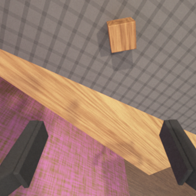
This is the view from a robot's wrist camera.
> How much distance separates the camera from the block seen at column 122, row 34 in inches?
Roughly 7.2 in.
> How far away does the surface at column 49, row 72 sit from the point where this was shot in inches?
Roughly 10.0 in.
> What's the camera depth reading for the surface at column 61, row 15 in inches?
Roughly 7.9 in.
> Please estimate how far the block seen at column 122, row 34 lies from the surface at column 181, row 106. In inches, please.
Roughly 8.6 in.
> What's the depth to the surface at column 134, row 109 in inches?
Roughly 12.1 in.
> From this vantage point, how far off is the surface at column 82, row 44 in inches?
Roughly 8.8 in.
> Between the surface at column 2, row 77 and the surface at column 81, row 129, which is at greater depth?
The surface at column 81, row 129.
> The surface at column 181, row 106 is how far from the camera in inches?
Roughly 12.0 in.
